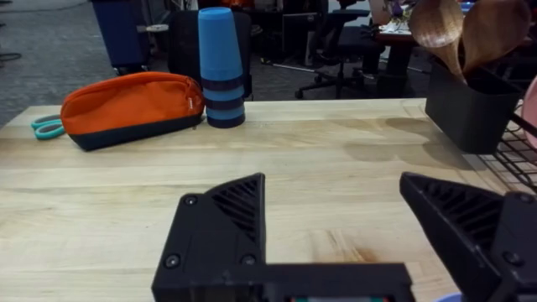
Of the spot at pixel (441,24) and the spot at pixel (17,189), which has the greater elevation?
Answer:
spot at pixel (441,24)
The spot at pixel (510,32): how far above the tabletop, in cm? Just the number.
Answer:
18.2
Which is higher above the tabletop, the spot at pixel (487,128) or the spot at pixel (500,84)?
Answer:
spot at pixel (500,84)
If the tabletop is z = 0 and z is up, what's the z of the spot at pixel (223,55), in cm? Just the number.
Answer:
11.4
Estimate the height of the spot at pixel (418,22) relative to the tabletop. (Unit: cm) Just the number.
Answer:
16.7
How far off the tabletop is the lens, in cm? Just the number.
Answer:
29.0
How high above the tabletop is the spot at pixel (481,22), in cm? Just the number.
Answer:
18.7
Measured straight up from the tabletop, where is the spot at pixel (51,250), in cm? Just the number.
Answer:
0.0
